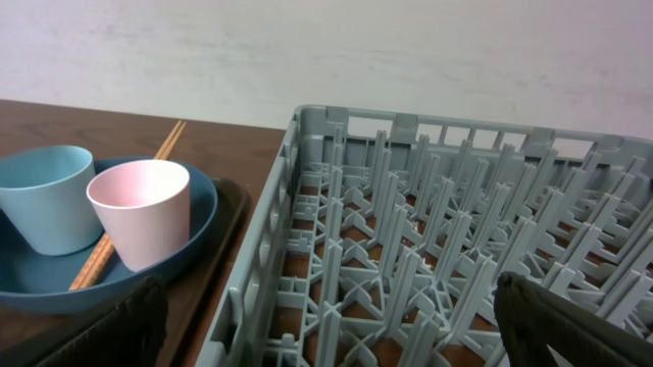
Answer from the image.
[request] Would the NumPy slice img[:, img.shape[1] // 2:] include the light blue cup seen at (46, 173)?
a. no
b. yes
[reply] a
[request] To keep a napkin apart from the brown serving tray seen at (21, 324), which side of the photo, left or right, should it be placed on?
a. right
b. left
[reply] a
[request] Does the light blue cup seen at (46, 173) come before or after the image centre in a left-to-right scan?
a. before
b. after
[reply] a
